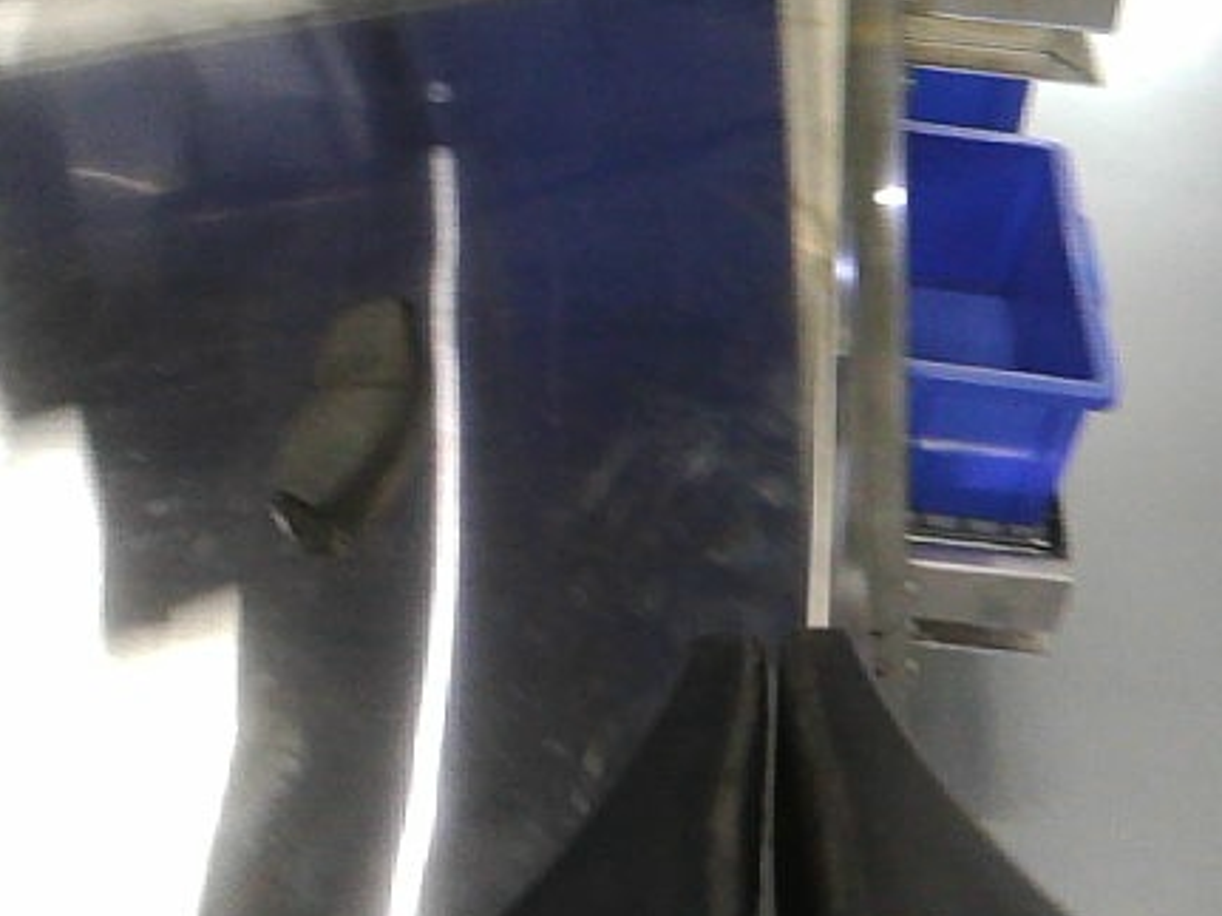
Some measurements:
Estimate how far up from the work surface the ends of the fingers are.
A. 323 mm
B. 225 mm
B
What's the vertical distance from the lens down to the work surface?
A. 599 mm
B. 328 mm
B
